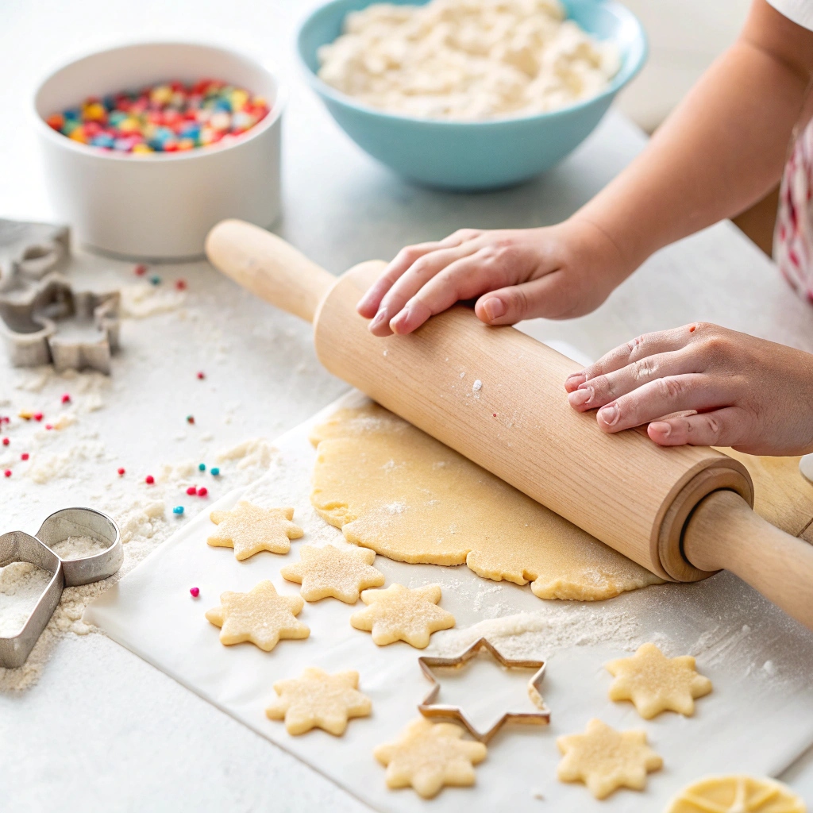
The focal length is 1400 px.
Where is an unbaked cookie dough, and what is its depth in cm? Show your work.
Pixel: (452, 511)
Opposite edges: (313, 441), (659, 582)
Size in pixels = √((659 - 313)² + (582 - 441)²) = 374 px
Actual size ≈ 20.6 cm
Depth = focal length × actual size / size in pixels = 1400 × 20.6 / 374 = 77.1 cm
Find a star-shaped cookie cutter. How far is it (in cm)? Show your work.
Pixel: (459, 711)
Opposite edges: (426, 677), (541, 699)
Size in pixels = √((541 - 426)² + (699 - 677)²) = 117 px
Actual size ≈ 5.7 cm
Depth = focal length × actual size / size in pixels = 1400 × 5.7 / 117 = 68.2 cm
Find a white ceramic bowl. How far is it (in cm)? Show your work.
Pixel: (159, 181)
Opposite edges: (44, 159), (278, 155)
Size in pixels = √((278 - 44)² + (159 - 155)²) = 234 px
Actual size ≈ 16.2 cm
Depth = focal length × actual size / size in pixels = 1400 × 16.2 / 234 = 96.9 cm
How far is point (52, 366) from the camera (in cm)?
87.8
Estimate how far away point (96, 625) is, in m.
0.714
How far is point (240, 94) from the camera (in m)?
1.032
